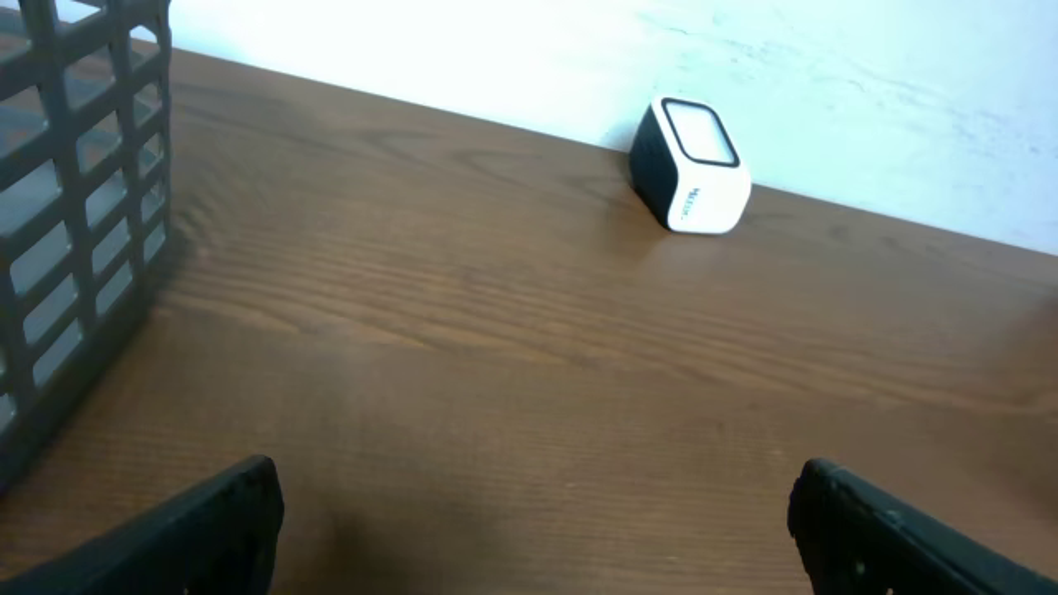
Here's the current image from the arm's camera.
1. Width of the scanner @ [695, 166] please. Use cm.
about 11.1 cm
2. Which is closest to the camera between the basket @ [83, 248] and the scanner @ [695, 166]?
the basket
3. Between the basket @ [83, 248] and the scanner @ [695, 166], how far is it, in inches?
about 16.7 in
